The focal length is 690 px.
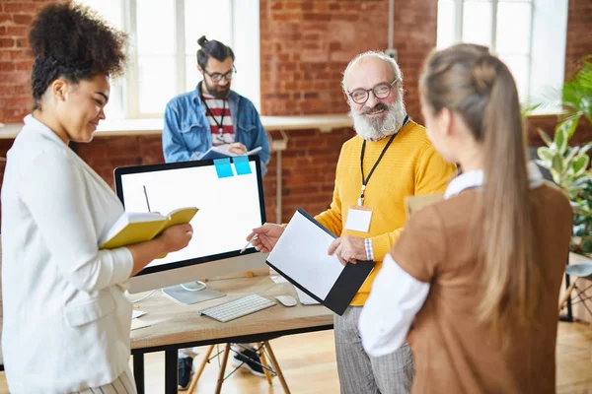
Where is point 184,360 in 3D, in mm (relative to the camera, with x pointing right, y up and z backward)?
(-569, -829, -3508)

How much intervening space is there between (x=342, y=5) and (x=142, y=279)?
3.78 metres

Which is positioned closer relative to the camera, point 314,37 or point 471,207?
point 471,207

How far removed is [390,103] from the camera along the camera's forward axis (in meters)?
2.17

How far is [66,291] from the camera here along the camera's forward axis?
4.89 ft

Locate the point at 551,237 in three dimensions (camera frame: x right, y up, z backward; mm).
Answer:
(464, -75, -1257)

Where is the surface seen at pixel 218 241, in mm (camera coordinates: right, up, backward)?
(-269, -156, -2398)

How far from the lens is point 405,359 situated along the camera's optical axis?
6.68 feet

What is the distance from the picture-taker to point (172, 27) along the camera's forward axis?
5.23m

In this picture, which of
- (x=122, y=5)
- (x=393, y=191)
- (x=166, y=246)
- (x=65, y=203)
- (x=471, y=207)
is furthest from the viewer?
(x=122, y=5)

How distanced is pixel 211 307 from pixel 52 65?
1089mm

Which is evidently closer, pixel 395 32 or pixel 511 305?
pixel 511 305

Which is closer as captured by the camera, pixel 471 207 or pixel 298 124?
pixel 471 207

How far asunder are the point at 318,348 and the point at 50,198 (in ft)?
9.02

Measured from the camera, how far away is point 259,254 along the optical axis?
2.47 metres

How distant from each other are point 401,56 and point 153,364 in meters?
3.36

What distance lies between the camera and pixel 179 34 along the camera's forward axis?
5250 millimetres

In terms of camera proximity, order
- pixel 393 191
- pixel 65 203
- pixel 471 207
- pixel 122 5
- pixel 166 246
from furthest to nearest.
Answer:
pixel 122 5 > pixel 393 191 > pixel 166 246 > pixel 65 203 > pixel 471 207

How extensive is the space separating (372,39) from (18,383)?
4.58 m

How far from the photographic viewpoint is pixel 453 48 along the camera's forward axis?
49.3 inches

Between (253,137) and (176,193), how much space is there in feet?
5.72

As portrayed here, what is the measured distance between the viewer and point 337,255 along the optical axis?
206 centimetres

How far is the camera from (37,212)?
1.44 meters
